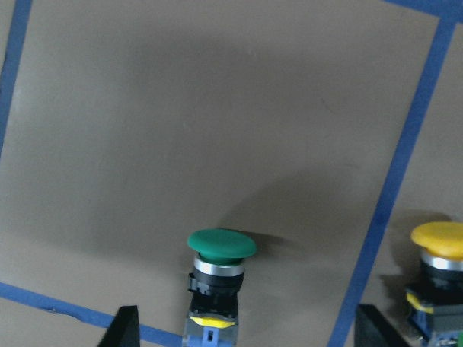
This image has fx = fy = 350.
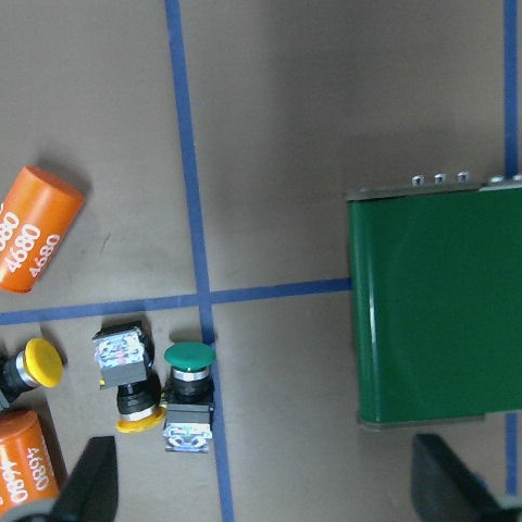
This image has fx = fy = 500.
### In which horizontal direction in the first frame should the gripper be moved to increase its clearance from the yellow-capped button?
left

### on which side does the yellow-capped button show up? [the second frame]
left

